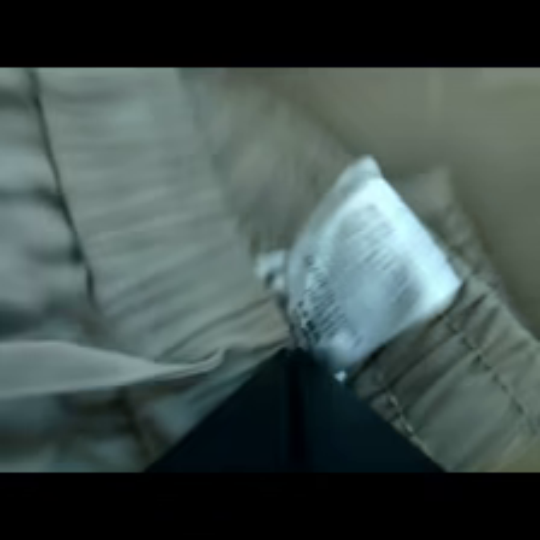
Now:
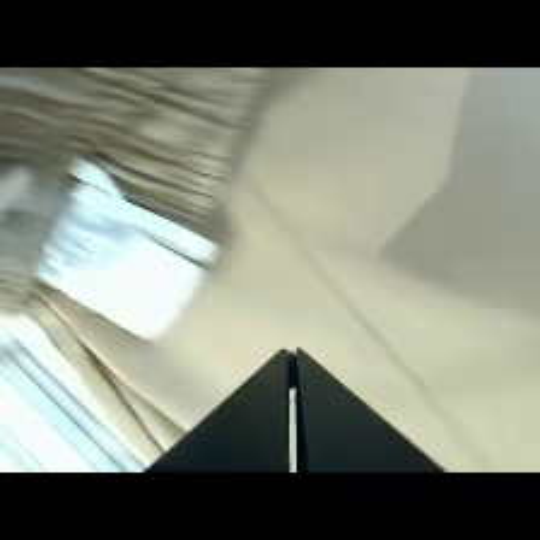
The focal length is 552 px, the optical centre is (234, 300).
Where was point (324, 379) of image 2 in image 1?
on the gripper
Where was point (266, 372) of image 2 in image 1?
on the gripper
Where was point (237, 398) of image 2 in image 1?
on the gripper
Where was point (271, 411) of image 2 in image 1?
on the gripper
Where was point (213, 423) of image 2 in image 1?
on the gripper
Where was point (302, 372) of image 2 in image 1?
on the gripper
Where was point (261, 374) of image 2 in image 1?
on the gripper
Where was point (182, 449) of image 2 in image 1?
on the gripper
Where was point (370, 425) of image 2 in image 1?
on the gripper
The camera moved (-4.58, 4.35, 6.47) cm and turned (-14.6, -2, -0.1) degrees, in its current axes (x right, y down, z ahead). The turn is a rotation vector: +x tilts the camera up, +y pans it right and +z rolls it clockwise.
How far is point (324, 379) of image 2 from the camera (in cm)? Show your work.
In image 1: it moves with the camera, so can't triangulate
Estimated depth: about 14.0 cm
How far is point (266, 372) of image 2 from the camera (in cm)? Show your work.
In image 1: it moves with the camera, so can't triangulate
Estimated depth: about 14.5 cm
